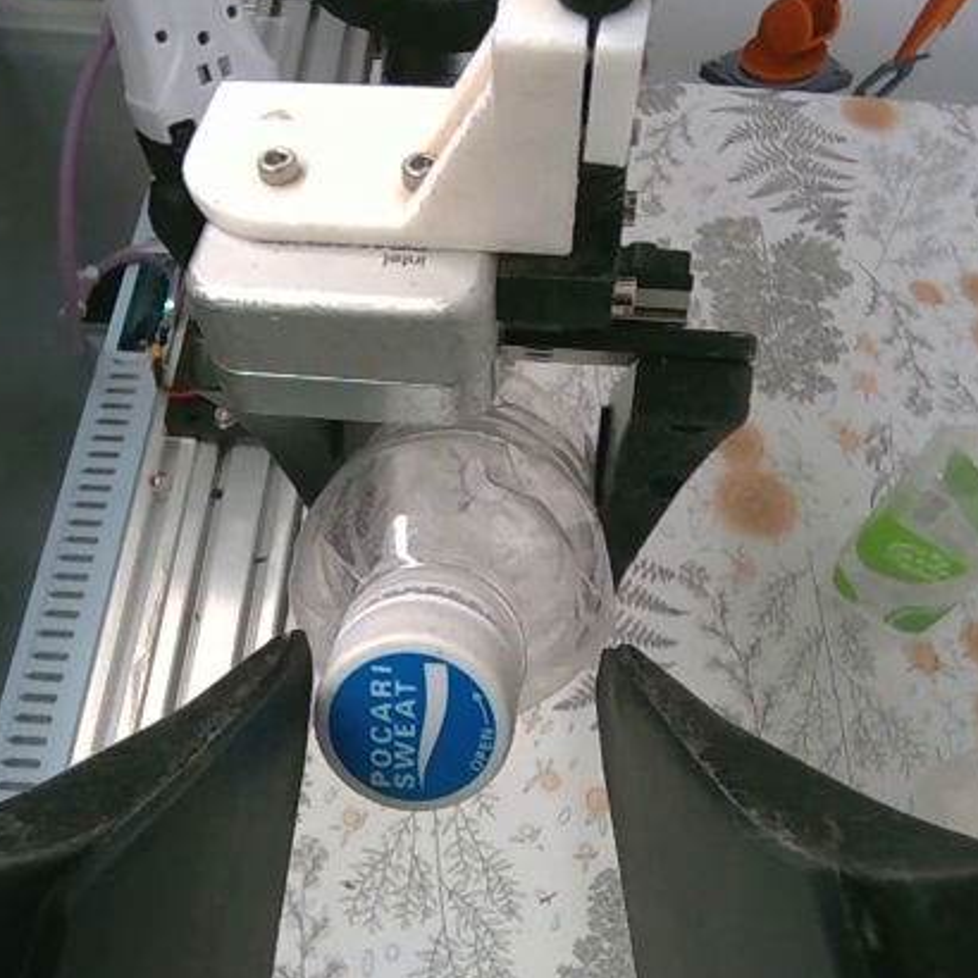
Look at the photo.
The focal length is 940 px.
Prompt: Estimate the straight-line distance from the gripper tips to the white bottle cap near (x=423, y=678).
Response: My estimate: 1.7 centimetres.

